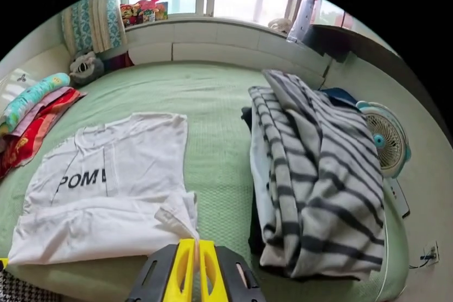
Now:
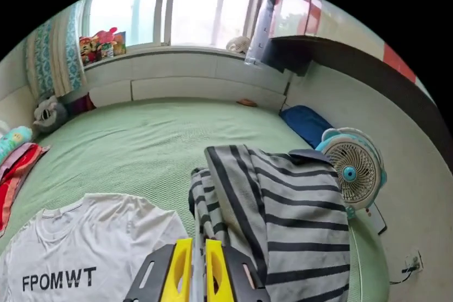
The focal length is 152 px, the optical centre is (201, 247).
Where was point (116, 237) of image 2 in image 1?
[164, 142]
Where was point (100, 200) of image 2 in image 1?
[148, 117]
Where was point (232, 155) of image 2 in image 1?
[286, 78]
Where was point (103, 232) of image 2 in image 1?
[150, 139]
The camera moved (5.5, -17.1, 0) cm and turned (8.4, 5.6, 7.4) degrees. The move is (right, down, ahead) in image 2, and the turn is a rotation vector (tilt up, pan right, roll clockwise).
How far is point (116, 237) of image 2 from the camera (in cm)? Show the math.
Match in image 1: (164, 142)
Lens distortion: too large to triangulate
Depth ~ 34.3 cm
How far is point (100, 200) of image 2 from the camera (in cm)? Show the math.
Match in image 1: (148, 117)
Lens distortion: too large to triangulate
Depth ~ 37.6 cm
